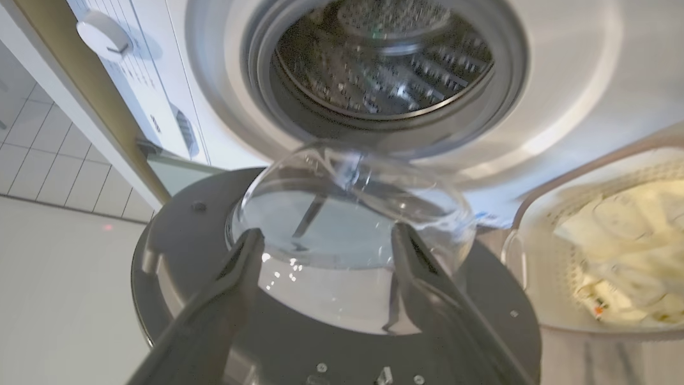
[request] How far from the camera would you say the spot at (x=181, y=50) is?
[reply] Approx. 35.5 centimeters
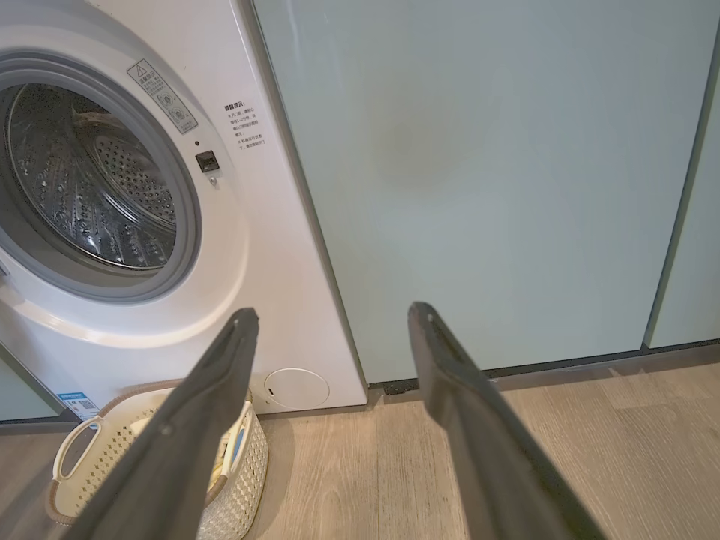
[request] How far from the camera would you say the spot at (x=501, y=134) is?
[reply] Approx. 37.4 centimeters
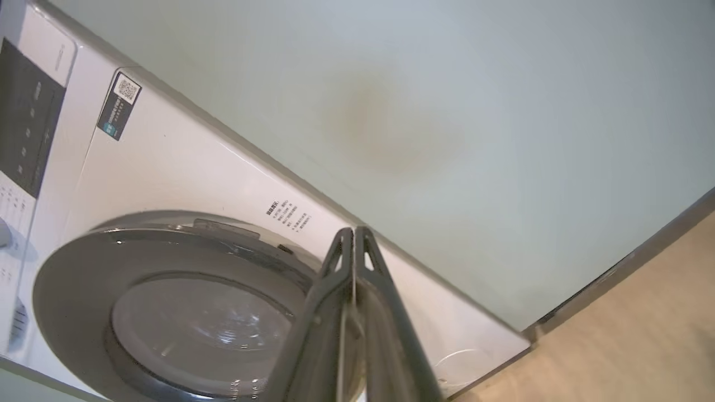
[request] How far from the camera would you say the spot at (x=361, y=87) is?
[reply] Approx. 25.0 centimeters
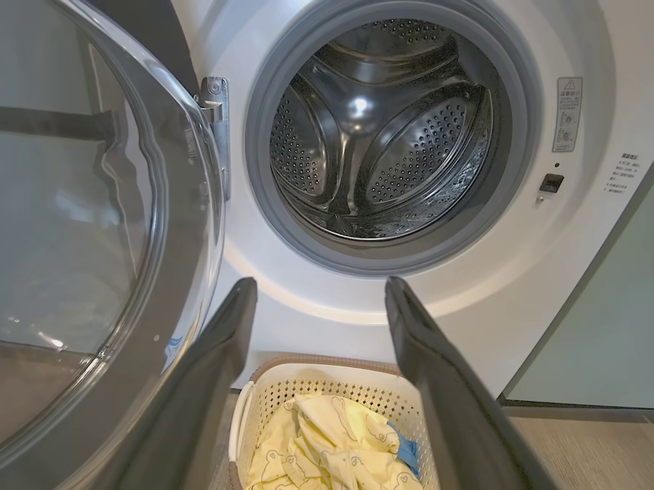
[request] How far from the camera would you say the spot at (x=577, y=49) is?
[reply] Approx. 31.0 centimeters
